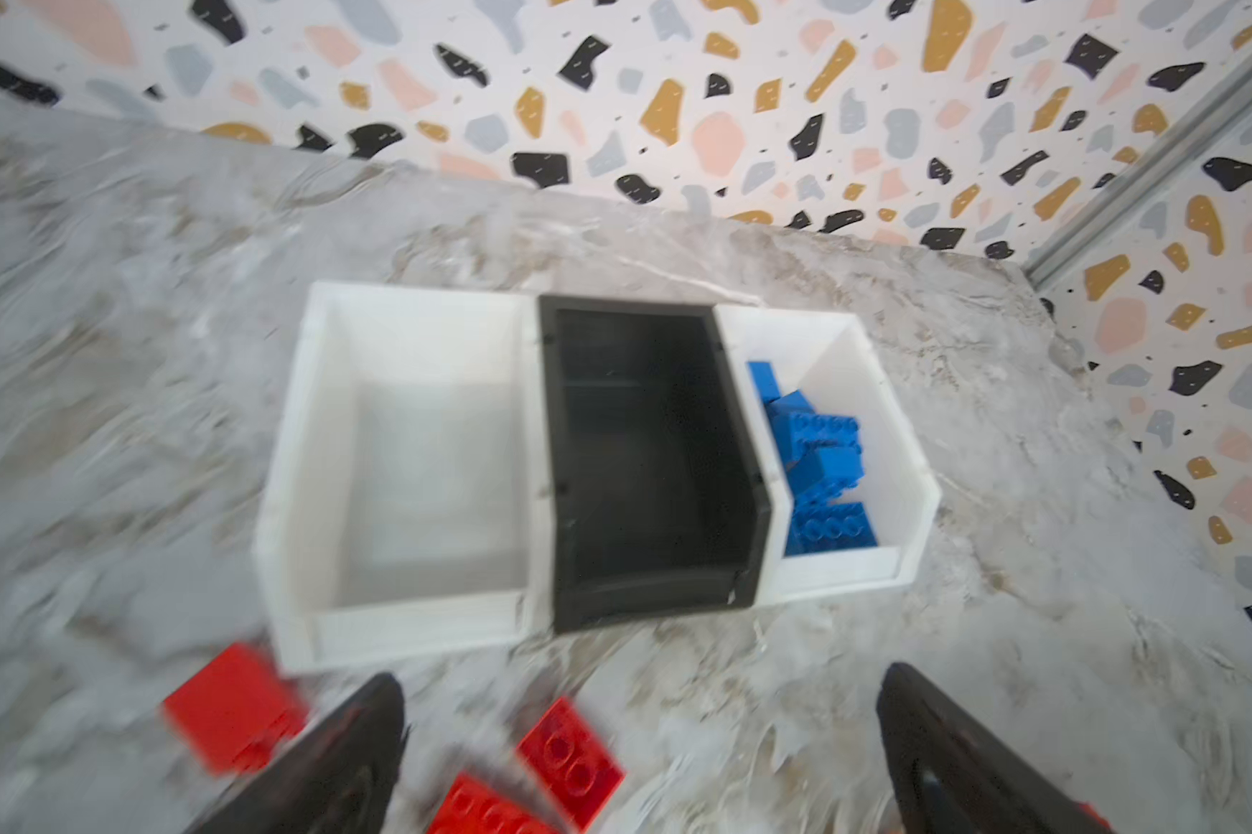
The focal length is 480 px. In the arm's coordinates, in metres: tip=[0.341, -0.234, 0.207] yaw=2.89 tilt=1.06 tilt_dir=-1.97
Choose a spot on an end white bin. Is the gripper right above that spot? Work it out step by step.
End white bin: at (907, 479)
Going straight down, the gripper lands at: (541, 742)
Error right in the picture ~ 0.220 m
Error up in the picture ~ 0.134 m
Picture right, in the arm's axes = (cos(yaw), sin(yaw)) = (cos(2.89), sin(2.89)) = (-0.969, 0.249)
Picture up, in the arm's axes = (-sin(yaw), cos(yaw)) = (-0.249, -0.969)
Move = error right * picture right + error up * picture up = 0.220 * (-0.969, 0.249) + 0.134 * (-0.249, -0.969) = (-0.247, -0.075) m
Target = tip + move = (0.341, -0.234) + (-0.247, -0.075) = (0.094, -0.309) m
Distance to move = sqrt((-0.247)**2 + (-0.075)**2) = 0.258 m
Lined up (within 0.02 m)? 0.258 >= 0.02, so no
